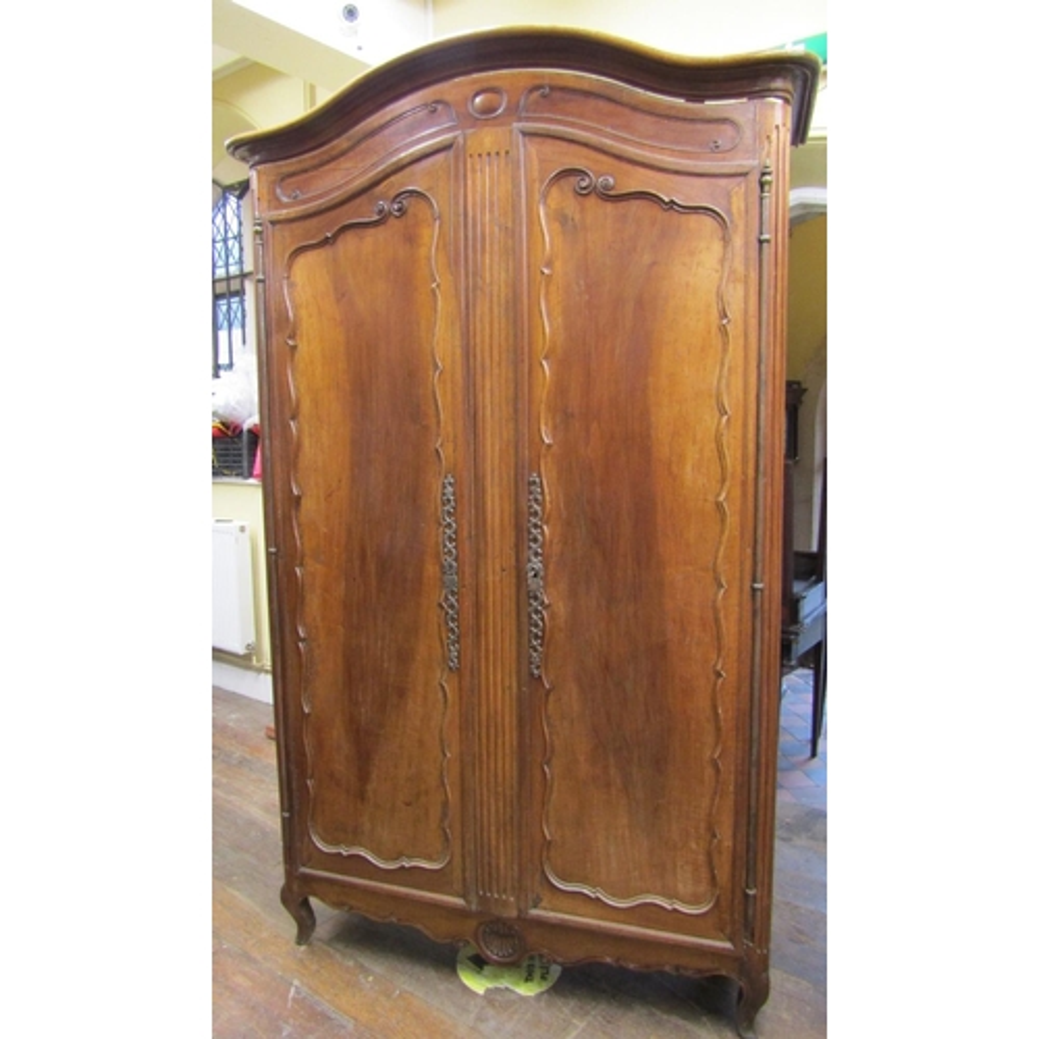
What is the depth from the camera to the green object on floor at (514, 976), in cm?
156.4
